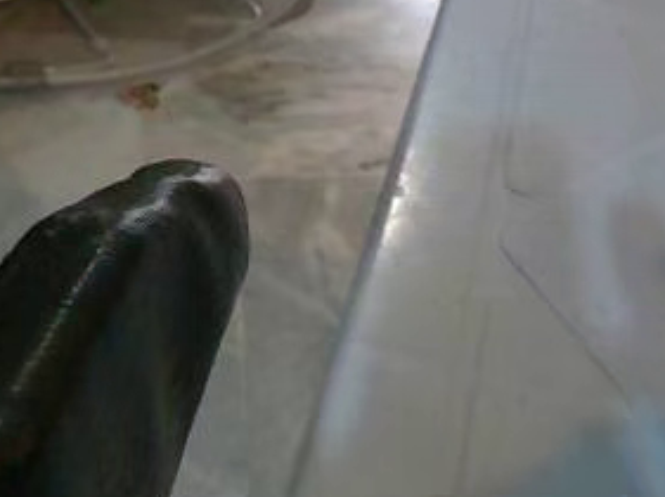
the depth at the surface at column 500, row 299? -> Approx. 24 cm.
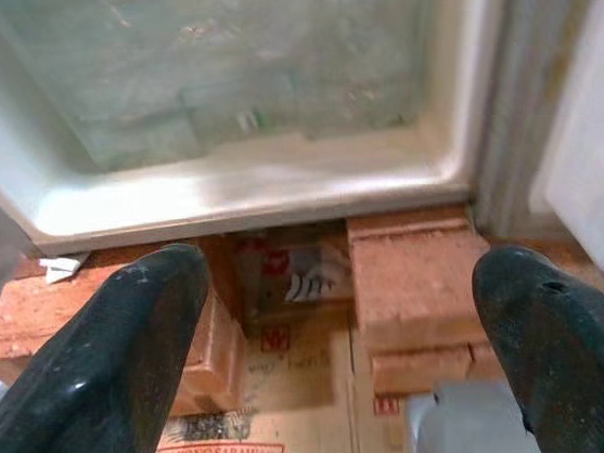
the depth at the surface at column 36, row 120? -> Approx. 42 cm.
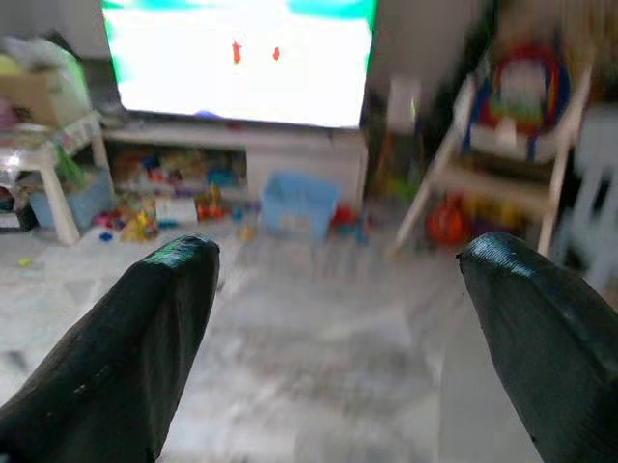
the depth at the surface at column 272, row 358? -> Approx. 110 cm.
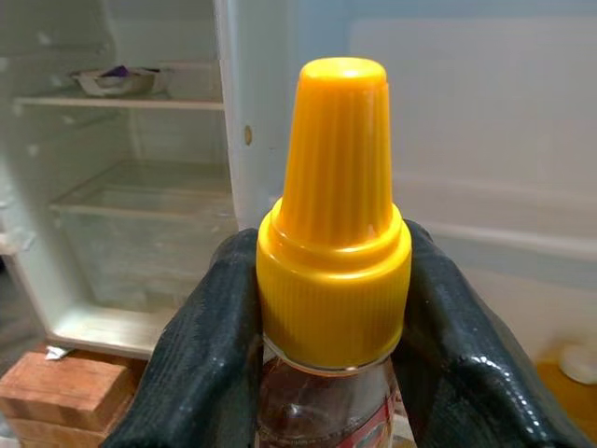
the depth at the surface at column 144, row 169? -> Approx. 79 cm.
